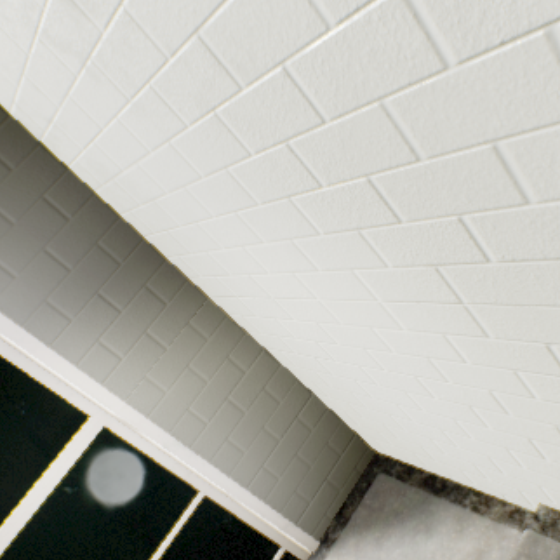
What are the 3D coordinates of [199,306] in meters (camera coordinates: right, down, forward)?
(-0.47, 0.18, 3.36)

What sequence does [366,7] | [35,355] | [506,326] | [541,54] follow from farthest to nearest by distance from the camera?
[35,355]
[506,326]
[366,7]
[541,54]

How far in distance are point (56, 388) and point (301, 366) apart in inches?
55.0

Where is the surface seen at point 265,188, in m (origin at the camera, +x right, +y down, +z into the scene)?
(-0.04, -0.28, 1.88)

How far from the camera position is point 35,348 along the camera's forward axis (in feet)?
9.51

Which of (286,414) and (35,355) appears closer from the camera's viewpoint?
(35,355)

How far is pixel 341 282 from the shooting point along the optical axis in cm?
207

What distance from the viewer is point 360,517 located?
11.9ft

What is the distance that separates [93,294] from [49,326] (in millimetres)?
274

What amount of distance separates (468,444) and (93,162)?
2.24 meters

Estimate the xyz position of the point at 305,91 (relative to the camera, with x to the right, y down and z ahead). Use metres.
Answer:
(0.06, -0.43, 1.38)

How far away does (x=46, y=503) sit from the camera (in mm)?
3075

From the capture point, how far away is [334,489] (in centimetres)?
381

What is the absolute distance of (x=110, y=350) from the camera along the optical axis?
3101 millimetres

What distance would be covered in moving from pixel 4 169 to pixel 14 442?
142 centimetres

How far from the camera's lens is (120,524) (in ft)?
10.7

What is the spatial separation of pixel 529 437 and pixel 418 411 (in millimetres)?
661

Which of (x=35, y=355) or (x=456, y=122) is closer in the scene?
(x=456, y=122)

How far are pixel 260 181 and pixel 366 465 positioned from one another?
9.12ft

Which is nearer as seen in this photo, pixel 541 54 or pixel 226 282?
pixel 541 54

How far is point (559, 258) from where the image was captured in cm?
125

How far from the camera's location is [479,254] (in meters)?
1.42

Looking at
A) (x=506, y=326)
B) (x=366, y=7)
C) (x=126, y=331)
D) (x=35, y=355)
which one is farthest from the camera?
(x=126, y=331)
